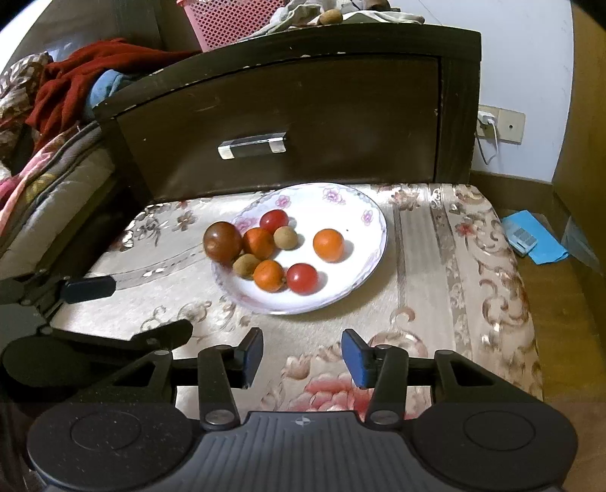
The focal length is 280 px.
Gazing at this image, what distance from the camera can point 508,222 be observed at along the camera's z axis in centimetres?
62.0

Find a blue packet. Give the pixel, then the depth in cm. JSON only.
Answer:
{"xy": [530, 242], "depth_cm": 56.0}

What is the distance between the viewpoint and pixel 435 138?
10.65 inches

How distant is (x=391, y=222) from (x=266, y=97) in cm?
20.2

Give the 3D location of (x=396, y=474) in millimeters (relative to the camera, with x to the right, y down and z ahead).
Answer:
(17, 38, 39)

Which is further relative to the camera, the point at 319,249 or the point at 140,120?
the point at 140,120

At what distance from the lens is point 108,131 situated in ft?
1.081

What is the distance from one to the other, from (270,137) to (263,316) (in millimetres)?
204

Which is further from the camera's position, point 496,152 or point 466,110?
point 496,152

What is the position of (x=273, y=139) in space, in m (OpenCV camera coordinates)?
(-0.036, -0.147, 0.300)

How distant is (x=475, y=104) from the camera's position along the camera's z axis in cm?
22.3

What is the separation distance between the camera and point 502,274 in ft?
0.736

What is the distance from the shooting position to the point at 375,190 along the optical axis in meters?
0.328

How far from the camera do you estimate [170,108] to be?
29.8cm

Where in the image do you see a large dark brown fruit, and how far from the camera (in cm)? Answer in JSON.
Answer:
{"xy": [222, 242], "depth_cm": 25.6}

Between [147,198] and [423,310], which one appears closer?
[423,310]

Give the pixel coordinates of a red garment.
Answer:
[72, 87]

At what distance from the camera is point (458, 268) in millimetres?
242

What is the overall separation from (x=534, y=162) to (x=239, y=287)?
827mm

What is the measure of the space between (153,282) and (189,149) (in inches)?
7.39

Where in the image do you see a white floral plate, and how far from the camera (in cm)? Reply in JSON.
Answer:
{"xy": [363, 212], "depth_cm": 28.6}
